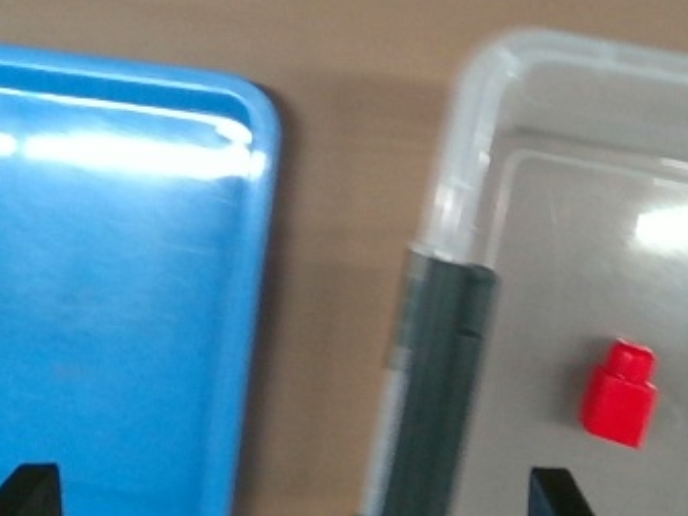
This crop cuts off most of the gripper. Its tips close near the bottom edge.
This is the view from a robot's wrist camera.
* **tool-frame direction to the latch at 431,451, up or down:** Down.
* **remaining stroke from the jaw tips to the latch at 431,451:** 17.2 cm.
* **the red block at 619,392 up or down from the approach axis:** Down.
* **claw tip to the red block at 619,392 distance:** 34.7 cm.
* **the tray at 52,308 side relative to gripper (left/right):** Left.
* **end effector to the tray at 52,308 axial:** 36.5 cm.
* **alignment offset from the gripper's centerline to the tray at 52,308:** Left by 18.6 cm; down by 3.3 cm.
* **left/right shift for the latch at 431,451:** Right by 4.7 cm.
